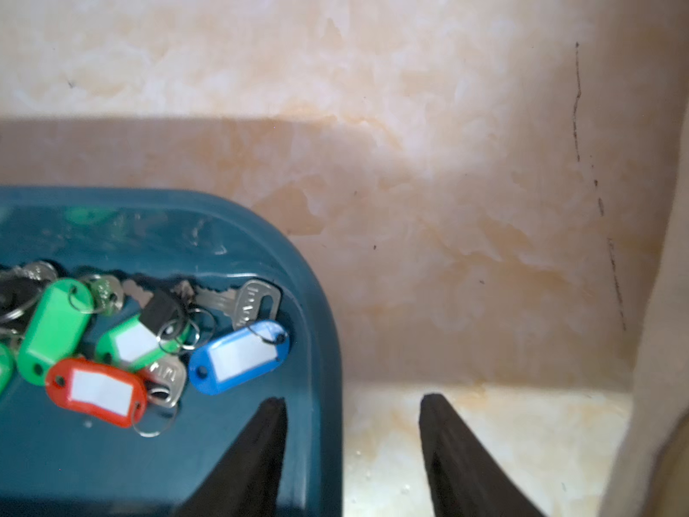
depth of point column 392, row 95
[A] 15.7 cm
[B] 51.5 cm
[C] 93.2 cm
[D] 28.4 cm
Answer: [A] 15.7 cm
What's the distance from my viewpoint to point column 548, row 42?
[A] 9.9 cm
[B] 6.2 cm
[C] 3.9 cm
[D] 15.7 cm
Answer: [D] 15.7 cm
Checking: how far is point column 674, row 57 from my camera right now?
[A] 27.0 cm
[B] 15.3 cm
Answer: [B] 15.3 cm
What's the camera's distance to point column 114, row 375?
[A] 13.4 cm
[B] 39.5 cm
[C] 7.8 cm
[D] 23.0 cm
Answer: [A] 13.4 cm
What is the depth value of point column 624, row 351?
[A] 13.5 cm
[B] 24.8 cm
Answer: [A] 13.5 cm
